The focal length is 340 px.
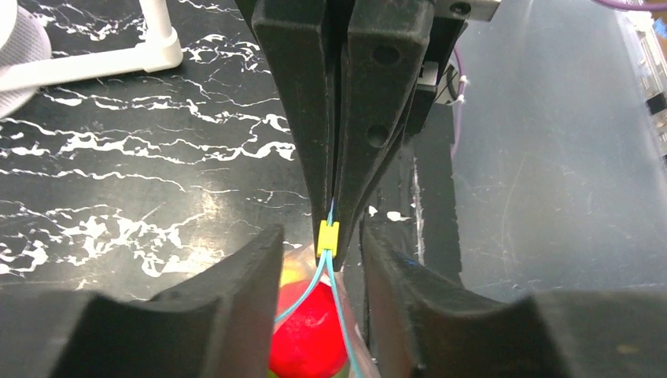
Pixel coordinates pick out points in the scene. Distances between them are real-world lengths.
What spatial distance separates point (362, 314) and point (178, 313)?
0.365 meters

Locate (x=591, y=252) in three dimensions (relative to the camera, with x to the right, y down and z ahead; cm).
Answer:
(36.5, 8.3, 46.5)

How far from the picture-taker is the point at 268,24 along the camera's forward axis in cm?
9.5

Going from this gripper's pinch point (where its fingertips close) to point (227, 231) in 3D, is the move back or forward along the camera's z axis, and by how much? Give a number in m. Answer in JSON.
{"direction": "forward", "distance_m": 0.233}

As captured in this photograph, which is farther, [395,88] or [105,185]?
[105,185]

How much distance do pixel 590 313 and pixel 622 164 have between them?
673 millimetres

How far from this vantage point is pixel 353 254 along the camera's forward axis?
15.89 inches

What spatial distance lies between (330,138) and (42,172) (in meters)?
0.391

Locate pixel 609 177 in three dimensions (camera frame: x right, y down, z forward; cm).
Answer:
(43.6, -2.3, 51.9)

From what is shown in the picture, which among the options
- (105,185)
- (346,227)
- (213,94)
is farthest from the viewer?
(213,94)

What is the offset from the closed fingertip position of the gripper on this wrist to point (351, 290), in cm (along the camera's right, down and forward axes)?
(3.0, 9.4, 24.0)

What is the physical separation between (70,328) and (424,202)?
43.5 cm

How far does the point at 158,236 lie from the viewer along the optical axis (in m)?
0.366

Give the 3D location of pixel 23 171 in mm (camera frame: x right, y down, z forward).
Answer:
(-329, -23, 363)

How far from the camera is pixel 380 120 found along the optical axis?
11.8 centimetres

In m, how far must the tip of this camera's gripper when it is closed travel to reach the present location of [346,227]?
0.011

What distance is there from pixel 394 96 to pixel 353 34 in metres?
0.025

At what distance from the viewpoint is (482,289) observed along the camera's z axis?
0.414 m

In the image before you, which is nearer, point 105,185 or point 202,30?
point 105,185

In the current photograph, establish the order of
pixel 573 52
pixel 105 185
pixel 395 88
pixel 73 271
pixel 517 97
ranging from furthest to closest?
pixel 573 52 → pixel 517 97 → pixel 105 185 → pixel 73 271 → pixel 395 88

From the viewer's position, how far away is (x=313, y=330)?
8.91 inches

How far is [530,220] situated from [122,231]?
509 mm

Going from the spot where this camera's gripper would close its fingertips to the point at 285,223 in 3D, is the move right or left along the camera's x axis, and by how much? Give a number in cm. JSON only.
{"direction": "left", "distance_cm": 4.6}

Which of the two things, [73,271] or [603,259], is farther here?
[603,259]

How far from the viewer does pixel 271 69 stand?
0.110 metres

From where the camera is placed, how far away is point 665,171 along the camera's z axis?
54.7 cm

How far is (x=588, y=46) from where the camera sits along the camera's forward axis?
619 millimetres
